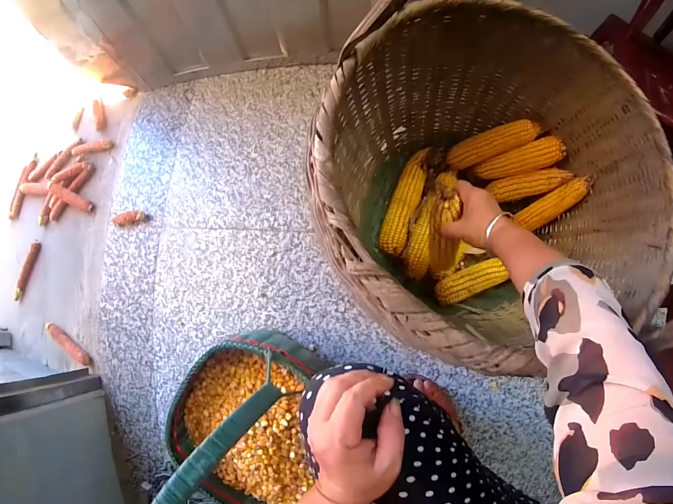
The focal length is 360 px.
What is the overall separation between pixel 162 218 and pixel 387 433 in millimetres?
734

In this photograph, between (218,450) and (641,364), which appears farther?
(218,450)

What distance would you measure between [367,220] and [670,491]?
0.636 meters

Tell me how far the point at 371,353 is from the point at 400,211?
0.284m

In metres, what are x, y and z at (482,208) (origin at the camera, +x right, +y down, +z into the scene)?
(0.181, -0.056, 0.421)

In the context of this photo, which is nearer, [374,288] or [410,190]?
[374,288]

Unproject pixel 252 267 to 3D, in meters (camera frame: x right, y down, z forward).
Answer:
(-0.176, 0.030, 0.737)

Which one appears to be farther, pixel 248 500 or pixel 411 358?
pixel 411 358

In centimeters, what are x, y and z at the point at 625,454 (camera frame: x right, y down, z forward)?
(15.6, 11.7, 12.8)

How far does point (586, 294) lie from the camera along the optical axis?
245 mm

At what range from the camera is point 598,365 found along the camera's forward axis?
0.633 ft

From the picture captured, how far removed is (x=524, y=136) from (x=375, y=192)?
0.305 metres

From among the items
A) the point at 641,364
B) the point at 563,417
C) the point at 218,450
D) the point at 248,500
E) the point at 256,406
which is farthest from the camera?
the point at 248,500

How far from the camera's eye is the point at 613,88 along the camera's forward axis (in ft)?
1.246

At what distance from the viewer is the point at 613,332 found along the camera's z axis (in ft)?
0.651

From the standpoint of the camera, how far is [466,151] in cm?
65.1

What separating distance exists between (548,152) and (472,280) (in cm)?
27.9

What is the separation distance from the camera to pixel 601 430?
0.156 m

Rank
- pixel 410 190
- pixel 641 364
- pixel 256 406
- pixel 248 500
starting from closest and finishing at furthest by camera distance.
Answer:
1. pixel 641 364
2. pixel 256 406
3. pixel 248 500
4. pixel 410 190

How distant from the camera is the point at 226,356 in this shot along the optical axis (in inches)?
21.15

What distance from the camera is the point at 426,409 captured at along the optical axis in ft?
1.067

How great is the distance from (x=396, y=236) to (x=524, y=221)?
0.253m

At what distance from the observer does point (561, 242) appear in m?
0.582
